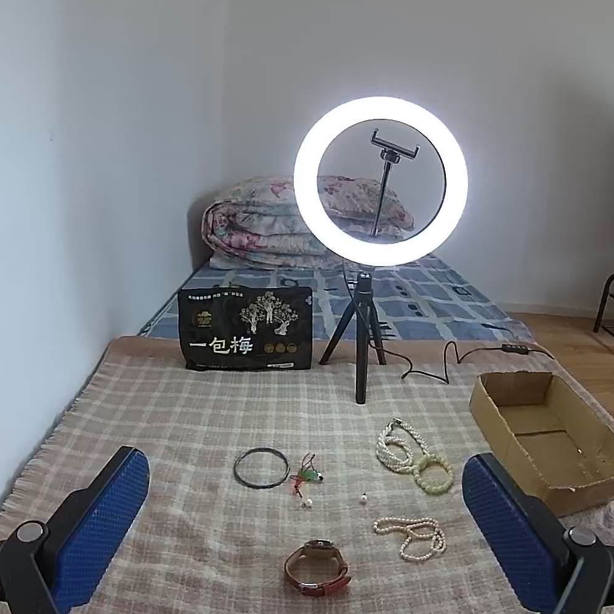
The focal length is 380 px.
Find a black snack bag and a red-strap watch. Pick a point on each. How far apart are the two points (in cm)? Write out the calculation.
Black snack bag: pixel (230, 327), depth ≈ 64.9 cm
Red-strap watch: pixel (316, 549), depth ≈ 33.7 cm
Difference across the image ≈ 27.0 cm
Depth difference = 64.9 − 33.7 = 31.2 cm
Total distance = √(difference across the image² + depth difference²) = √(27.0² + 31.2²) = 41.3 cm
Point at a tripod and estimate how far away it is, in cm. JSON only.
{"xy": [363, 308], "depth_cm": 60.5}
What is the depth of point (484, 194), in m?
1.64
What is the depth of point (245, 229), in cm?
124.9
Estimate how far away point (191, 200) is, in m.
1.22
